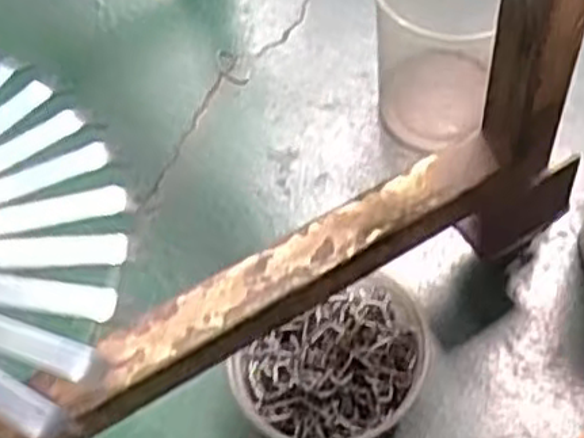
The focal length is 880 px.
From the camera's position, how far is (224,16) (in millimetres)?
726

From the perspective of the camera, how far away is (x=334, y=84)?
683mm

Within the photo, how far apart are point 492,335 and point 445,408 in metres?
0.060

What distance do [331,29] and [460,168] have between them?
29.6 centimetres

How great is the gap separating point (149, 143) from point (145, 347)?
11.45 inches

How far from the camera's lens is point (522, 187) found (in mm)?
472

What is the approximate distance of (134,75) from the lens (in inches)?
27.35

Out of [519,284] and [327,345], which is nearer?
[327,345]

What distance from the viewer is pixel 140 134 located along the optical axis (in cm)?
68.0

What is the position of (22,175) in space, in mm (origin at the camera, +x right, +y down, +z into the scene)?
(-94, -16, 332)

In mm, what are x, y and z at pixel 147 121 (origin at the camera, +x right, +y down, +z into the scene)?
(-107, -74, 688)

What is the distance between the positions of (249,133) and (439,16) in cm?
16.5

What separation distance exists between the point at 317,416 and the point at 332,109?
251 mm

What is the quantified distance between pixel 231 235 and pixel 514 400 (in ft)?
0.736

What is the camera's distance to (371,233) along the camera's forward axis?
43.4 cm

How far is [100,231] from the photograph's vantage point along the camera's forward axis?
1.064 feet

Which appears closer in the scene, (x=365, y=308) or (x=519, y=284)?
(x=365, y=308)

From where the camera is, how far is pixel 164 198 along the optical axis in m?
0.642

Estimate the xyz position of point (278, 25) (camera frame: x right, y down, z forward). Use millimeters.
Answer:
(-11, -157, 718)

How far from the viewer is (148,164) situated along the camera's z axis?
67.7 centimetres
